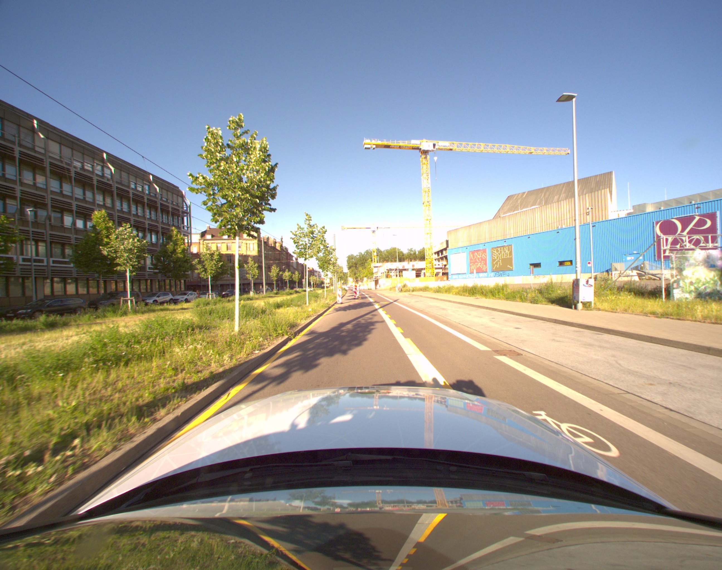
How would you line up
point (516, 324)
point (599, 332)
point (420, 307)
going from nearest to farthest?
point (599, 332)
point (516, 324)
point (420, 307)

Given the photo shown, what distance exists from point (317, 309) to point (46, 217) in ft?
128

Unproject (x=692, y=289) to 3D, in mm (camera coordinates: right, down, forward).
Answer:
(12978, 254, 10741)

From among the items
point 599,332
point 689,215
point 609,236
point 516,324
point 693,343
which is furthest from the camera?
point 609,236

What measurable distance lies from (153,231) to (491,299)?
174ft

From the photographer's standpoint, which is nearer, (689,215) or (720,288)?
(720,288)

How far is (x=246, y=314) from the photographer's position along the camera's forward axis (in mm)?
10911

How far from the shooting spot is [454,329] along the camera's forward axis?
29.5 feet

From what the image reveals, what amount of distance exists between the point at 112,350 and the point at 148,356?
598 mm

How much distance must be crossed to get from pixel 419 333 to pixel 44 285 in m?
43.8

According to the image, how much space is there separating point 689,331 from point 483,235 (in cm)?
7484

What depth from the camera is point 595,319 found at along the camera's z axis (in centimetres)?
843

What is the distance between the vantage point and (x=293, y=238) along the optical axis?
59.0 feet

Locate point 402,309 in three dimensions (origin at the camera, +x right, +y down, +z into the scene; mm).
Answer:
(2229, 1554, 16517)

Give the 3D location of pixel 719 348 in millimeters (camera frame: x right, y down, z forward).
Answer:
(6469, 1180, 4938)

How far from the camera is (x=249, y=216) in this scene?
805cm

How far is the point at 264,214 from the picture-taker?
25.5ft

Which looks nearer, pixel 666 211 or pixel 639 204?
pixel 666 211

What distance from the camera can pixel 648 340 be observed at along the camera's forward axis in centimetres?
614

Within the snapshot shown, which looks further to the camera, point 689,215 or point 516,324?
point 689,215

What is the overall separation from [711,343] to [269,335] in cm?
974

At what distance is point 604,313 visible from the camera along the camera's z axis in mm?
9505

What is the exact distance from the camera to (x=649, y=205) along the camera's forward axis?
114ft
